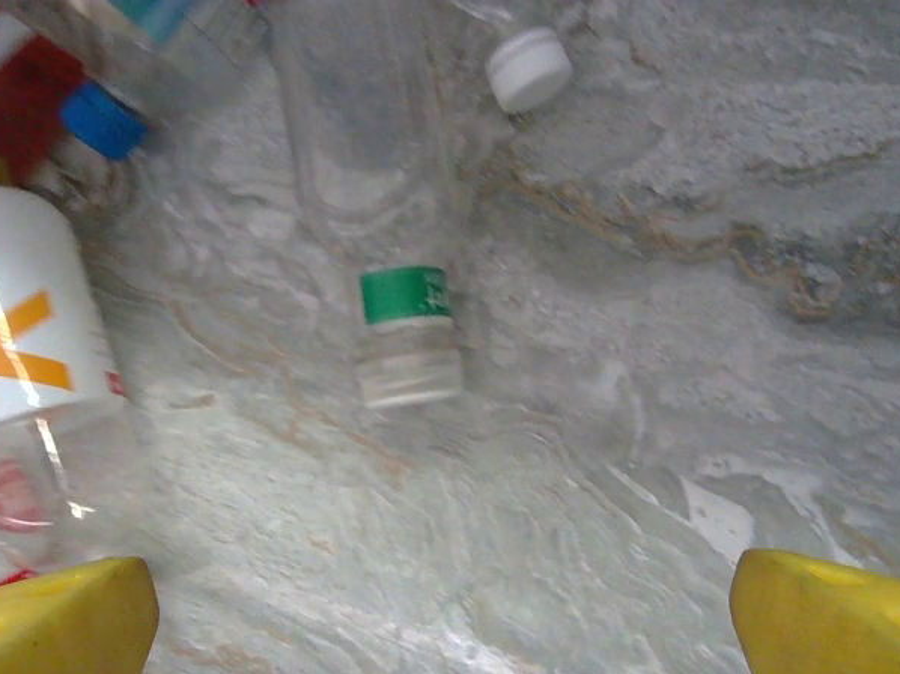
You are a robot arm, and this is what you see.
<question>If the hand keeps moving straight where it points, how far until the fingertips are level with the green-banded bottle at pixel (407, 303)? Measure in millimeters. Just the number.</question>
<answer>133</answer>
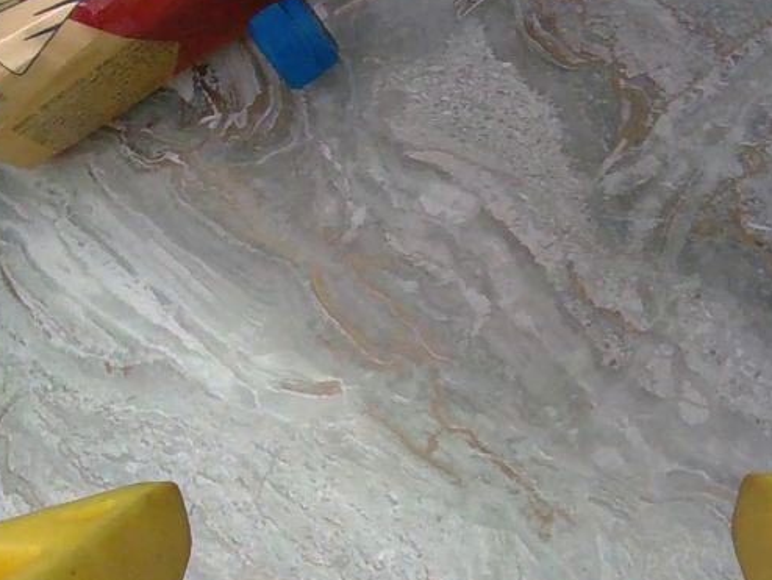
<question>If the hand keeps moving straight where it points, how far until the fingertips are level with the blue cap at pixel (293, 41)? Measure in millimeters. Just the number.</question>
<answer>171</answer>
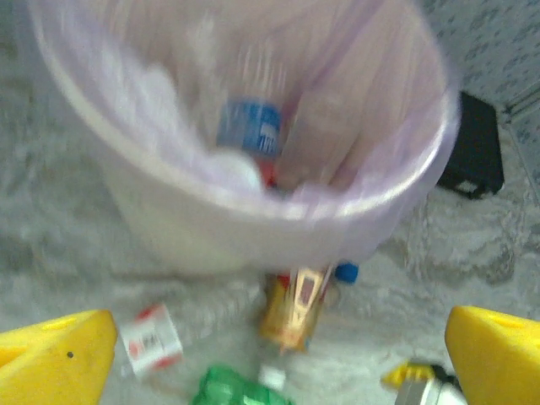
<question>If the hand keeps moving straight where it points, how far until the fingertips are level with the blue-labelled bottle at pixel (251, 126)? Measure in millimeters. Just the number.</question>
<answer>241</answer>
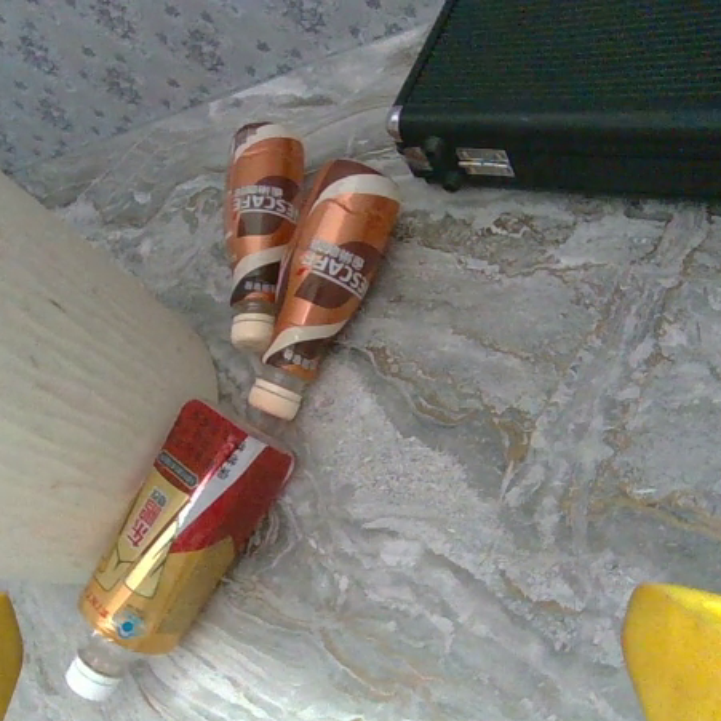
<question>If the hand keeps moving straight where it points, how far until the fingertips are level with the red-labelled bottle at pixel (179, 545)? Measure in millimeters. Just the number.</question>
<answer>204</answer>
